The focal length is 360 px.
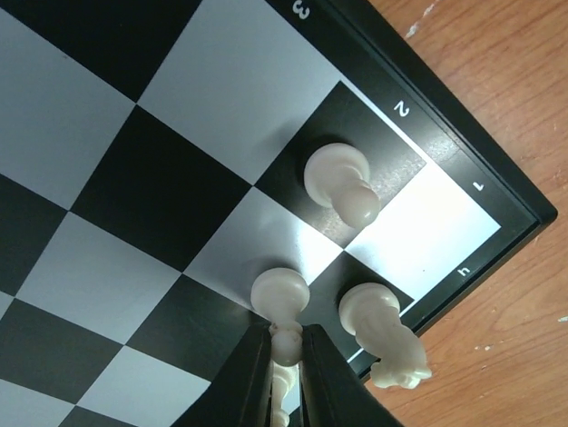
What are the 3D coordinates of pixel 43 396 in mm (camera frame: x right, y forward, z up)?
(-76, 110, -58)

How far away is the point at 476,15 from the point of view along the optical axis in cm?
9.1

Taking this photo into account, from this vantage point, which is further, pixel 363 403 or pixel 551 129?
pixel 551 129

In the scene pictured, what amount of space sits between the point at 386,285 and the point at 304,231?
32 mm

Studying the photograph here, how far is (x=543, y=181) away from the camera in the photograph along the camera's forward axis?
11.5cm

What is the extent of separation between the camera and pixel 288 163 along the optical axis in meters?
0.086

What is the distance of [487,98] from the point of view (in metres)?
0.101

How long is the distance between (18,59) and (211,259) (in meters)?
0.060

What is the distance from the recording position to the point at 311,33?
74mm

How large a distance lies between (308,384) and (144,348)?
0.189 ft

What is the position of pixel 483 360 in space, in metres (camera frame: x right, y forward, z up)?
(0.086, 0.153, -0.064)

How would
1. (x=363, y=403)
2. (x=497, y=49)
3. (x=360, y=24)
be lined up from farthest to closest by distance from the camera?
(x=497, y=49), (x=360, y=24), (x=363, y=403)

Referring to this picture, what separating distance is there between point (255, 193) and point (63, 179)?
0.146ft

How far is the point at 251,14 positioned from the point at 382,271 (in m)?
0.074

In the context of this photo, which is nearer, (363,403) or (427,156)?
(363,403)

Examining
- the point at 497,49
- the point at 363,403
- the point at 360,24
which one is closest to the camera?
the point at 363,403

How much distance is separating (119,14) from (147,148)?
1.05 inches

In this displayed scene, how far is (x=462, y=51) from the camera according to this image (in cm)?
9.4

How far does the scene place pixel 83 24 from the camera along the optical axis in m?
0.068

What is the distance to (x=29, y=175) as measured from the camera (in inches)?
3.13

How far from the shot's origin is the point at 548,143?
0.109 m

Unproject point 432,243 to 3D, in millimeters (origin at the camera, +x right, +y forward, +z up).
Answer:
(42, 101, -9)
